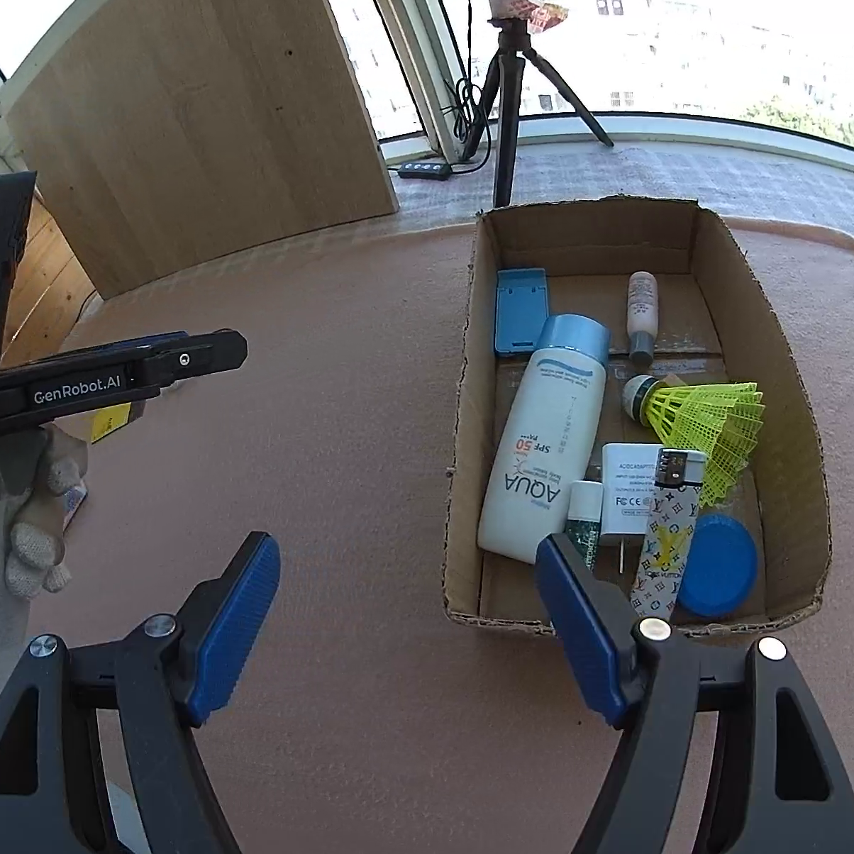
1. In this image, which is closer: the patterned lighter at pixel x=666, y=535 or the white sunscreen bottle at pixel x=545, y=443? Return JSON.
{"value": "patterned lighter"}
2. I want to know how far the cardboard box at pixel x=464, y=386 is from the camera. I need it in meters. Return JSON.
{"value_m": 0.206}
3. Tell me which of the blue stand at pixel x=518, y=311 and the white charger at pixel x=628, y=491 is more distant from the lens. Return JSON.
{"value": "blue stand"}
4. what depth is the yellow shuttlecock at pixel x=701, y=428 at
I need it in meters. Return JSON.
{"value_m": 0.167}
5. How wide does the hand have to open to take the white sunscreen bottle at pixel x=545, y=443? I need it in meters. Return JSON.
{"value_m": 0.047}
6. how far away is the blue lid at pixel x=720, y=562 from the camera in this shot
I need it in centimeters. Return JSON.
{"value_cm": 15.8}
